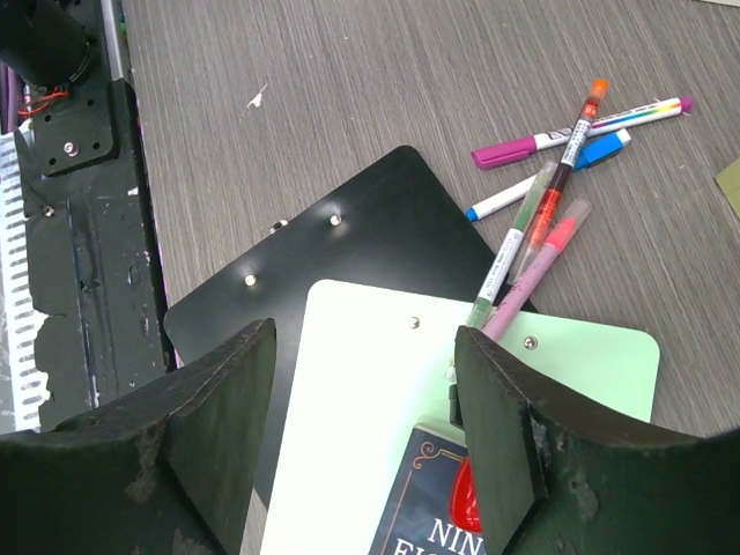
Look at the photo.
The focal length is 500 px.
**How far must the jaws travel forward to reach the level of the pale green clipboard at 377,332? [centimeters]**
Roughly 9.7 cm.

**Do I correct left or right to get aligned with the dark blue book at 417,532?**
Right.

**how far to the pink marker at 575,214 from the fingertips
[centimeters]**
Roughly 21.9 cm.

